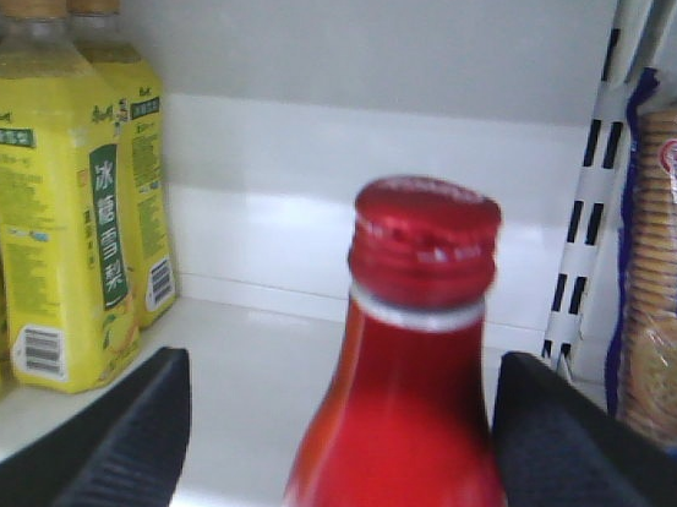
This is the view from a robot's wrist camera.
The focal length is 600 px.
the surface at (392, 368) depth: 0.112 meters
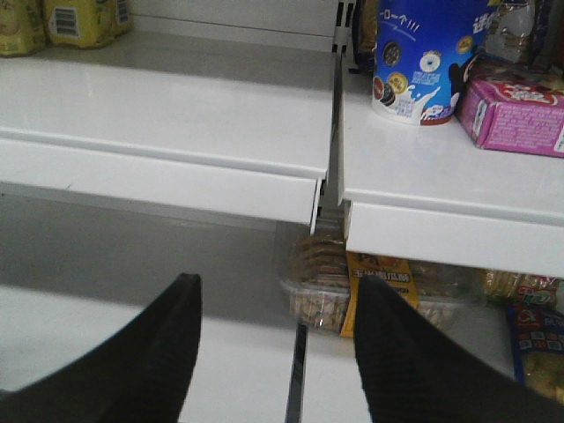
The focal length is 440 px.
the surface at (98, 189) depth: 0.281 meters
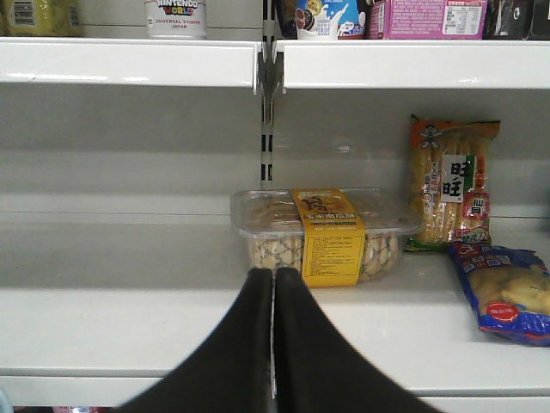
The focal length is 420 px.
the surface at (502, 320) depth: 0.435 meters
